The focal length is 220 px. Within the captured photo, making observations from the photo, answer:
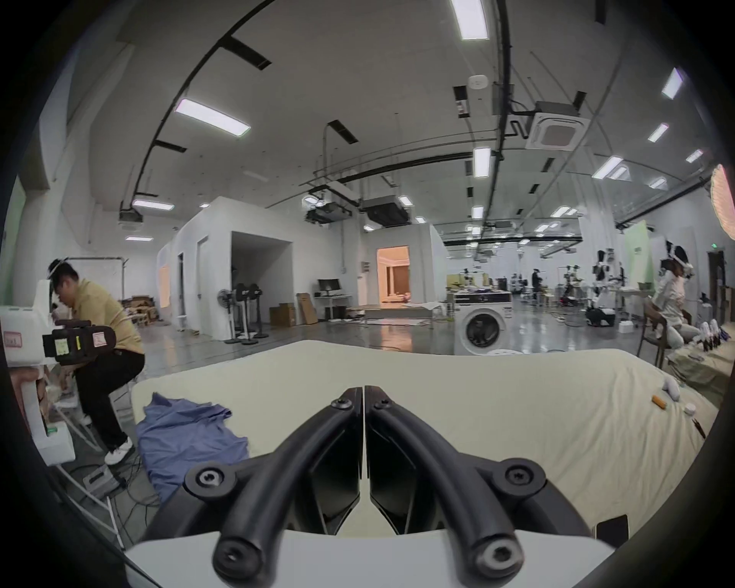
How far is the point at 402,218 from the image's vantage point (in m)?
6.723

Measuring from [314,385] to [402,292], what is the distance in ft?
23.181

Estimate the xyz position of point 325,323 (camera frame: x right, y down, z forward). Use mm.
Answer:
(-1228, 833, 6208)

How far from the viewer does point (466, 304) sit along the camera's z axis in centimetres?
200.2

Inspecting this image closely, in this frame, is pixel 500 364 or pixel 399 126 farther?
pixel 399 126

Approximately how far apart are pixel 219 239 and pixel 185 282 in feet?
7.489

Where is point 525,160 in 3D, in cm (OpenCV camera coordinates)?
(556.3, -475.8, 539.2)

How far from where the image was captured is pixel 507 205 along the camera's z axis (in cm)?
788.6

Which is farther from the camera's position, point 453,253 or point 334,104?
point 453,253

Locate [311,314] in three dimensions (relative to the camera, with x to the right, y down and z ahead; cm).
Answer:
(-161.7, 57.6, 604.2)

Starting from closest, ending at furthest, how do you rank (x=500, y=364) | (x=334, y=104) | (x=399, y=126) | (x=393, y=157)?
(x=500, y=364) → (x=334, y=104) → (x=399, y=126) → (x=393, y=157)

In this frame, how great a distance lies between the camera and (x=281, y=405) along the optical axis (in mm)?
587

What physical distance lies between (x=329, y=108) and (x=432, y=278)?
584.0 cm

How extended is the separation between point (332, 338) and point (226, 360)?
208.8 cm

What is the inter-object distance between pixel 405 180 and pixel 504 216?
15.268 ft

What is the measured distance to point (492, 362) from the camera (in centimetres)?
85.0

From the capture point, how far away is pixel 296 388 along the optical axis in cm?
71.4

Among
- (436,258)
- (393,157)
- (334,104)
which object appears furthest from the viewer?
(436,258)

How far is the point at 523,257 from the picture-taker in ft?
23.827

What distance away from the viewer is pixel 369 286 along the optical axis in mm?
7718

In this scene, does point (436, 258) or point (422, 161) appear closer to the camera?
point (422, 161)

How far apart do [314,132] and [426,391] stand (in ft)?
21.676

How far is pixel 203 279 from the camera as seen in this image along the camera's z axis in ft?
13.739
